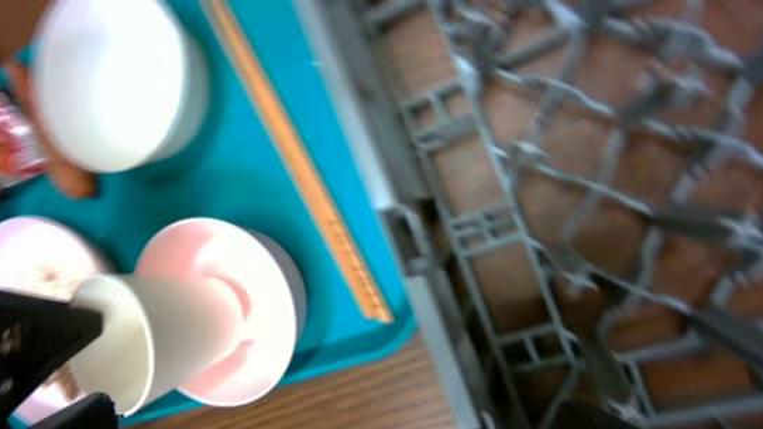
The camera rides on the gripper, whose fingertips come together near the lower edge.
Left or right: where is the bowl @ (119, 64) relative to the jaws? Answer in JSON. Answer: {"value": "left"}
What advance is still needed to bring the fingertips level with the bowl @ (119, 64)? In inches, please. Answer in JSON. Answer: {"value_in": 10.7}
Please report the up or down distance, in the wrist camera image, between the gripper's pointing line and the bowl @ (119, 64). In inches, please. Answer in JSON. Use signs: + is up. Answer: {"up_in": 2.3}
